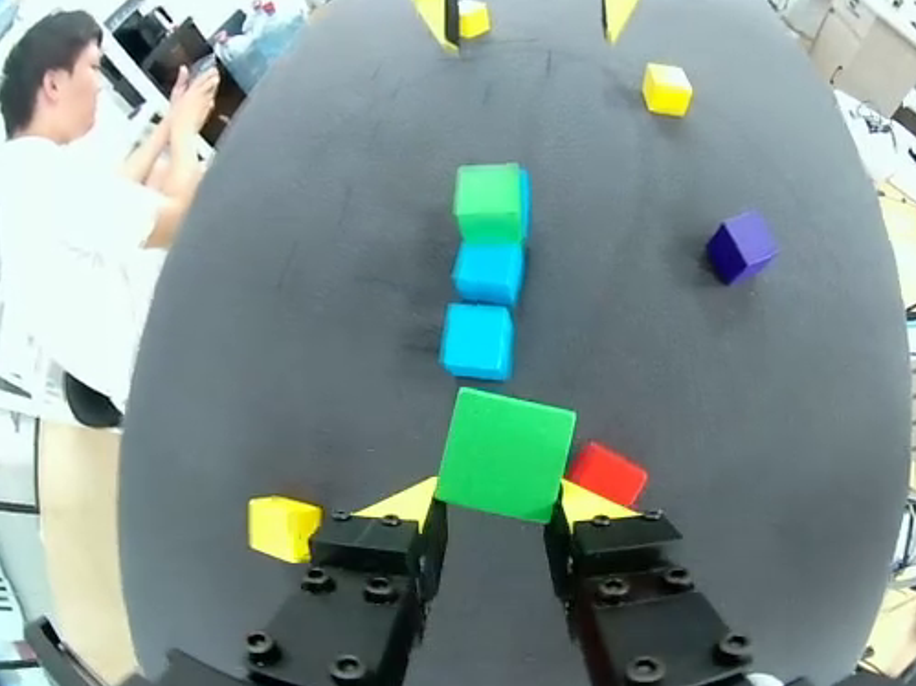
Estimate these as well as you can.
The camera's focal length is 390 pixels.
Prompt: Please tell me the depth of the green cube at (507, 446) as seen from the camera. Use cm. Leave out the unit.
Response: 9.2

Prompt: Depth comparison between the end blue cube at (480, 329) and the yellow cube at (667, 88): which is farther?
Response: yellow cube

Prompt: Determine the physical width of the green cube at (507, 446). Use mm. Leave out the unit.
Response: 30

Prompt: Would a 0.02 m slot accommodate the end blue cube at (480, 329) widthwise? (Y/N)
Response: N.

